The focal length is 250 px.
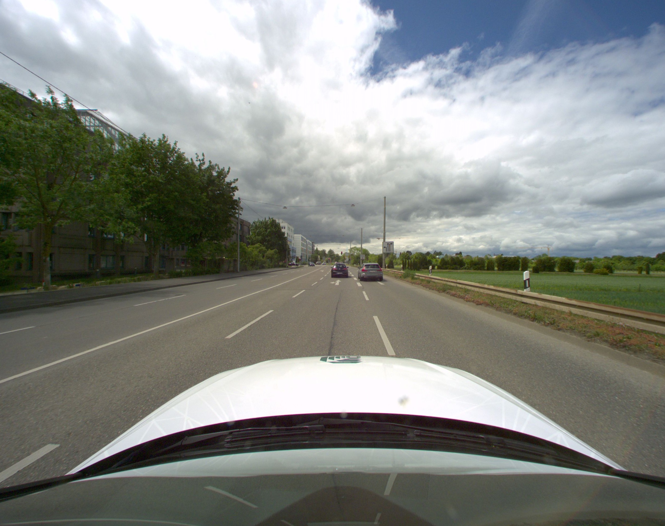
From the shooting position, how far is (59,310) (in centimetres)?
867

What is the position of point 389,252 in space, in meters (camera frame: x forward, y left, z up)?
(33.61, -7.02, 1.23)

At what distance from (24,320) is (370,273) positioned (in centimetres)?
1660

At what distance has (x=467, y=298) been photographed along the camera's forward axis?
880 centimetres

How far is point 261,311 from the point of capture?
7.85 meters

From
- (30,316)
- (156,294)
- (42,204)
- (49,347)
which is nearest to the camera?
(49,347)

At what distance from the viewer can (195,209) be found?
2615 centimetres

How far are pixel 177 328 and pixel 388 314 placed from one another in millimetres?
5468

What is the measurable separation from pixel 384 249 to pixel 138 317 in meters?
29.3

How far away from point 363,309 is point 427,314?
196cm

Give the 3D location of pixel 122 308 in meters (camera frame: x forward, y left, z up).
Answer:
(8.69, 7.50, -1.62)

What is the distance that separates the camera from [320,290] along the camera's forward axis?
13871 mm

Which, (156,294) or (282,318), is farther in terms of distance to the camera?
(156,294)

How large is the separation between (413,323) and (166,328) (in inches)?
232

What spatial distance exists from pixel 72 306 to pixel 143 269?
3058cm

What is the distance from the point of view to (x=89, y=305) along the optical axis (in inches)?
375

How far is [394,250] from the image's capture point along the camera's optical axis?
3343cm

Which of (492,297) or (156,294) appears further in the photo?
(156,294)

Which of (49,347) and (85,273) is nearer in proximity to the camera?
(49,347)

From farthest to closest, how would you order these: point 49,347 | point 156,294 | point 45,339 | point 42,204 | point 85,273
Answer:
point 85,273
point 42,204
point 156,294
point 45,339
point 49,347

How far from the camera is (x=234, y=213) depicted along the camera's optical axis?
3332cm

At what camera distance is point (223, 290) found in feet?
46.5

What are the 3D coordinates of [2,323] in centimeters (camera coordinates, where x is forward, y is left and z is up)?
(678, 911, -165)
